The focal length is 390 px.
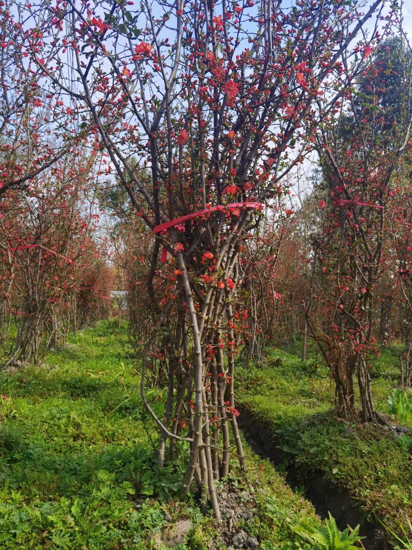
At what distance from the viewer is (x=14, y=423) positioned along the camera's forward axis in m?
3.85

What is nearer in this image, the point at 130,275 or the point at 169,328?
the point at 169,328

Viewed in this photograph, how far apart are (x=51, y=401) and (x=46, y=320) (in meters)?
2.43

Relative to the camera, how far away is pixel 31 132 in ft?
15.2

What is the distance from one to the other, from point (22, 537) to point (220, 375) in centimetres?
151

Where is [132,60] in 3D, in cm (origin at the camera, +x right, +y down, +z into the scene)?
(-51, -148, 266)

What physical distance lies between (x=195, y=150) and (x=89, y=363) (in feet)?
15.4

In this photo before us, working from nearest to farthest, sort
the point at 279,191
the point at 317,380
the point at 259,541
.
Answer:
the point at 259,541, the point at 279,191, the point at 317,380

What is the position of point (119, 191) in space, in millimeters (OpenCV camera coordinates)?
(-2092, -2019, 9352)

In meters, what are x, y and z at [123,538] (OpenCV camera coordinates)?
(-0.48, 1.54, 2.27)

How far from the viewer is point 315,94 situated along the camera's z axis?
2598mm

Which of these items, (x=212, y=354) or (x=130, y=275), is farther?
(x=130, y=275)

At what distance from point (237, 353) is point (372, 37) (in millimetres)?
3279

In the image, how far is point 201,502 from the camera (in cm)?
257

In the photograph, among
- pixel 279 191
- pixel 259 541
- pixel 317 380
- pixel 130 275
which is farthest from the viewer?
pixel 130 275

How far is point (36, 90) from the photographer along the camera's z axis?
447 cm

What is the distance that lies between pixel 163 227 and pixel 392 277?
8056 millimetres

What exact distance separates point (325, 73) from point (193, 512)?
3215 mm

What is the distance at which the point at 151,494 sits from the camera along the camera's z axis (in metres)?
2.62

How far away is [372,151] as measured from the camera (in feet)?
14.8

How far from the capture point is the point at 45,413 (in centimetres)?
412

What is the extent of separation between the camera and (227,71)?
247cm

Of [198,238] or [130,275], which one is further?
[130,275]
